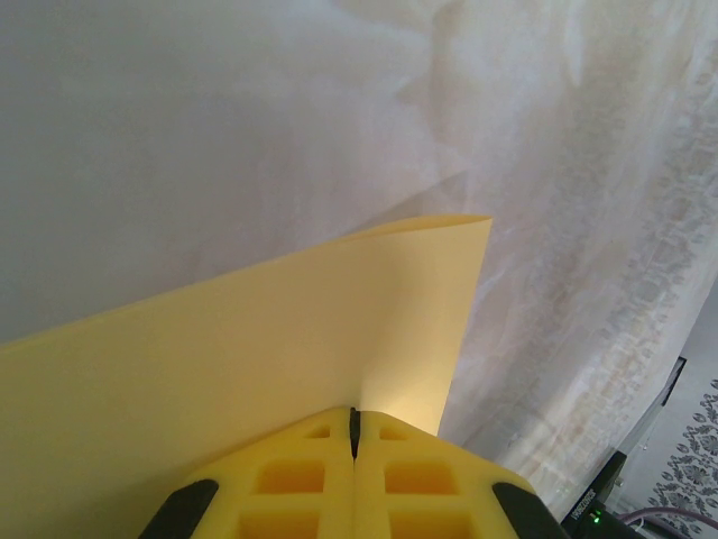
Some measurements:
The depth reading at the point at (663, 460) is 65 cm.
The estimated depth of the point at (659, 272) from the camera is 26 cm.
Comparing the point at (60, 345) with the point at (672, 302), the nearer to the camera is the point at (60, 345).
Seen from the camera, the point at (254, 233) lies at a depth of 6 cm.
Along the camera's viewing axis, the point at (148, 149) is 5 cm out.
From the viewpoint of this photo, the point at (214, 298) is 6 cm away.
